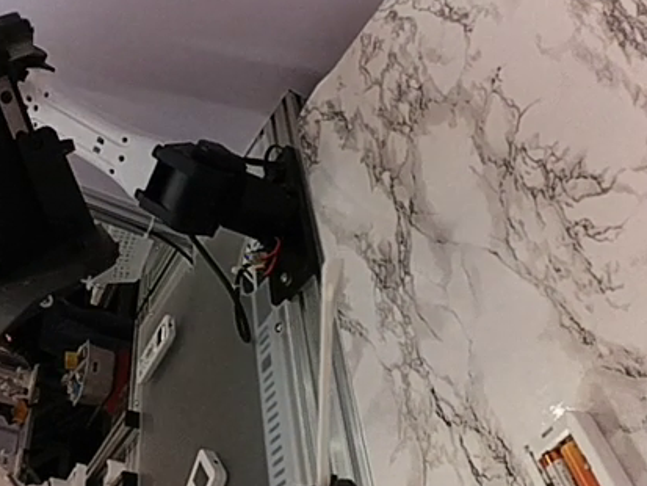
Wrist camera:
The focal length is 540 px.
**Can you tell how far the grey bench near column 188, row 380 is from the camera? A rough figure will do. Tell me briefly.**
Estimated at 67 cm.

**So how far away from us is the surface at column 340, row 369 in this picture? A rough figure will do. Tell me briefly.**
Maybe 41 cm.

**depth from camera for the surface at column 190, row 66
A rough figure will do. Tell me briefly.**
The camera is 65 cm from the surface at column 190, row 66.

